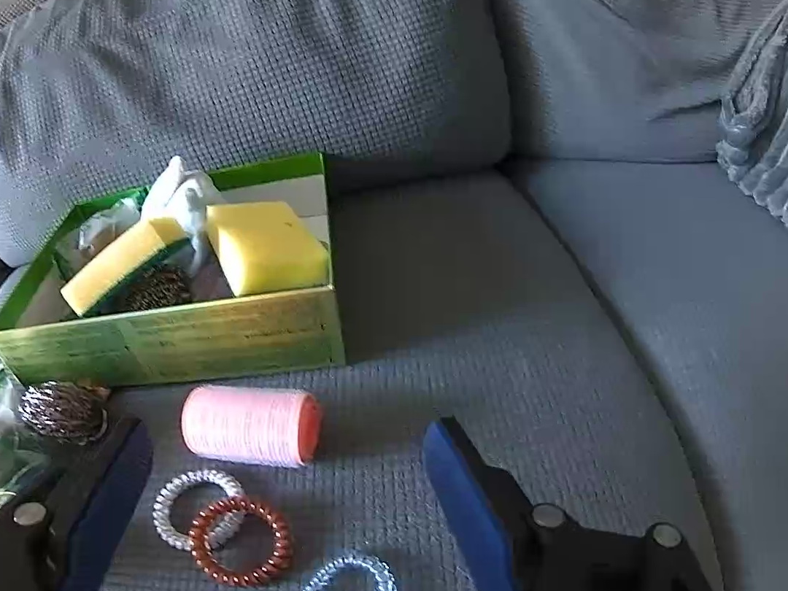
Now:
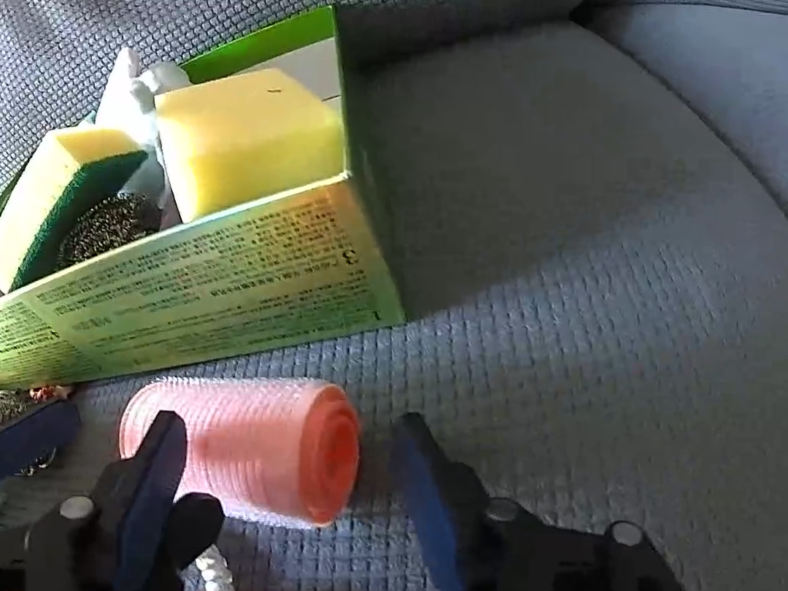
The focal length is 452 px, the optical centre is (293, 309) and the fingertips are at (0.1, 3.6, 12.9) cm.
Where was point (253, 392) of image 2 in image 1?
[268, 395]
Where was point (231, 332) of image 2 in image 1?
[243, 362]
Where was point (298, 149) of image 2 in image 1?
[301, 267]
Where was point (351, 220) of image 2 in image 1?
[327, 311]
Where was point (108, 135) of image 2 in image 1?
[171, 223]
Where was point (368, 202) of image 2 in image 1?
[338, 301]
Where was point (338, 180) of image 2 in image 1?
[324, 289]
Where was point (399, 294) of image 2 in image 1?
[344, 349]
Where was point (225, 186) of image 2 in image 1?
[258, 281]
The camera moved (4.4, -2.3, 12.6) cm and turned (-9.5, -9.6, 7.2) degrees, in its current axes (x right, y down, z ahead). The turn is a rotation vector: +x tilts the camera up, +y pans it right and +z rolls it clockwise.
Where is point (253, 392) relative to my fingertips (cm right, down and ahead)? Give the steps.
Same point in image 1: (268, 395)
Lens distortion: small
Corrected for the turn = (268, 395) rotated by (9.5, 9.6, -7.2) degrees = (350, 317)
Shift in x = 350 - 253 = 97 px
Pixels from centre = 350 - 293 = 57 px
Depth = (focal length * move right - pixels from centre * move ahead) / shift = (452 * 4.4 - 57 * 12.6) / 97 = (1988.8 - 718.2) / 97 = 1270.6 / 97 = 13.1 cm
Right of the camera = (x - centre x) * depth / focal length = (253 - 293) * 13.1 / 452 = -1.2 cm
Down from the camera = (y - centre y) * depth / focal length = (392 - 309) * 13.1 / 452 = 2.4 cm
Offset = (right, down, depth) - fingertips = (-1.2, 2.4, 13.1) - (0.1, 3.6, 12.9) = (-1.3, -1.2, 0.2) cm
Between the fingers? maybe
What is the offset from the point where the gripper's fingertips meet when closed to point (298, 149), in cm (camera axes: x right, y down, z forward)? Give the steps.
Same point in image 1: (301, 267)
Lens distortion: small
Corrected for the turn = (301, 267) rotated by (9.5, 9.6, -7.2) degrees = (369, 183)
Shift in x = 369 - 298 = 71 px
Pixels from centre = 369 - 293 = 76 px
Depth = (focal length * move right - pixels from centre * move ahead) / shift = (452 * 4.4 - 76 * 12.6) / 71 = (1988.8 - 957.6) / 71 = 1031.2 / 71 = 14.5 cm
Right of the camera: about 0.2 cm
Down from the camera: about -5.4 cm
Offset = (right, down, depth) - fingertips = (0.2, -5.4, 14.5) - (0.1, 3.6, 12.9) = (0.1, -9.0, 1.6) cm
Between the fingers? no
